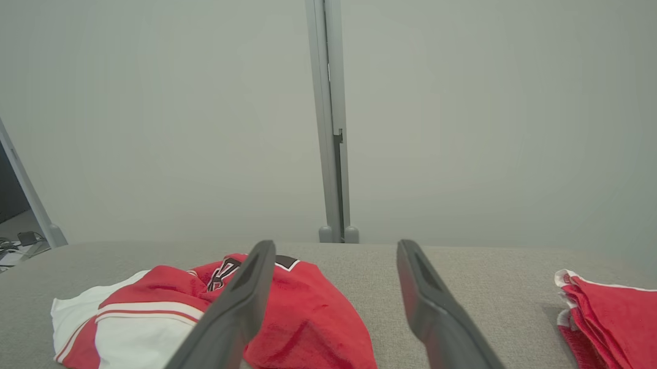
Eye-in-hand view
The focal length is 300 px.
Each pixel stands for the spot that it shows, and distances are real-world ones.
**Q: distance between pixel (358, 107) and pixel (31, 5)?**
Roughly 34.4 inches.

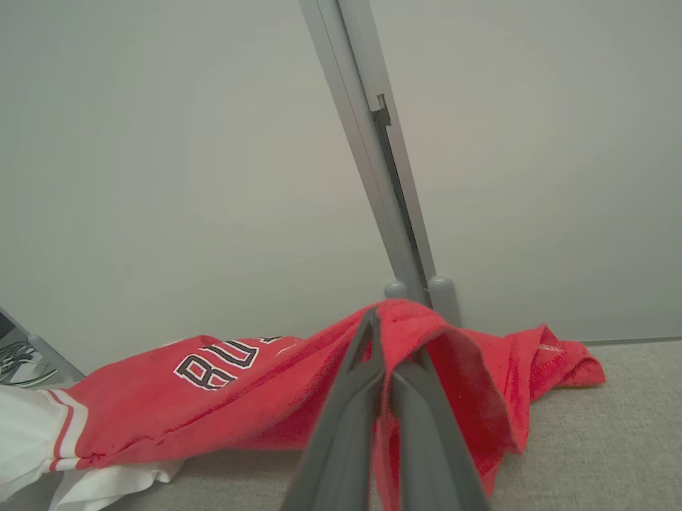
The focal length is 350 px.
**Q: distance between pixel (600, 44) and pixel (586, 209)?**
Roughly 7.3 inches.

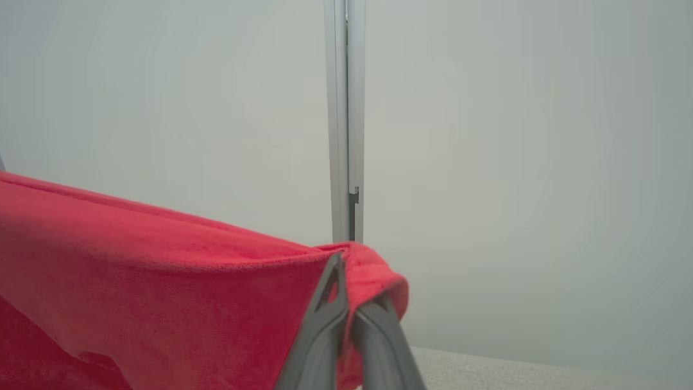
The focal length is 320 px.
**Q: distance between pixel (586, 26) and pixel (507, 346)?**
Roughly 23.9 inches.

